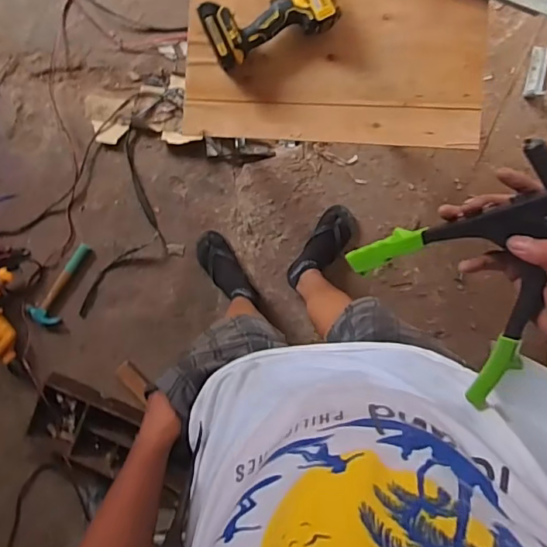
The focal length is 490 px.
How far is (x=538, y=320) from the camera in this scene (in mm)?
475

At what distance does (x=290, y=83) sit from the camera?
33.28 inches

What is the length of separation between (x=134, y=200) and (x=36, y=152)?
0.315m

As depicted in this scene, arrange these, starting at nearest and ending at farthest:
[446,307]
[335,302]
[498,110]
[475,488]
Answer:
[475,488] → [335,302] → [498,110] → [446,307]

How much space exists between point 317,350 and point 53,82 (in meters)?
1.098

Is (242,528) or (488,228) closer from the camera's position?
(242,528)

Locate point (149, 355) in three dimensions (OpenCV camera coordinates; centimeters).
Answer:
(-38.0, 23.2, 147.7)

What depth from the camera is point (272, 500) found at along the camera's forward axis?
0.349 meters

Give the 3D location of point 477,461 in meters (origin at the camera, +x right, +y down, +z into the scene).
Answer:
(0.157, 0.143, 0.436)

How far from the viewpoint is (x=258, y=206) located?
1.340 metres

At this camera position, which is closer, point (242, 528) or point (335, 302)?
point (242, 528)

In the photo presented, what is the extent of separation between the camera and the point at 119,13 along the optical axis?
1.210 meters

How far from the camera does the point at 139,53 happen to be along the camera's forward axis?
49.21 inches

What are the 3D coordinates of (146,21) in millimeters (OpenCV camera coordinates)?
(-350, -692, 1214)

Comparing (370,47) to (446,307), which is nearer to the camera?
(370,47)

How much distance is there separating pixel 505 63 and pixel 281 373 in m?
1.100

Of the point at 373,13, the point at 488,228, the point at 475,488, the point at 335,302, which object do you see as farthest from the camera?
the point at 335,302

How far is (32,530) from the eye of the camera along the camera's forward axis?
5.687 feet

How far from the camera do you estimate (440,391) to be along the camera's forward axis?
58.3cm

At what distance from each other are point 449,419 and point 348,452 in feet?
0.445

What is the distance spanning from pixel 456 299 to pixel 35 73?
1.344 metres

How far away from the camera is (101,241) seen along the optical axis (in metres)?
1.363

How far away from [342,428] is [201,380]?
278mm
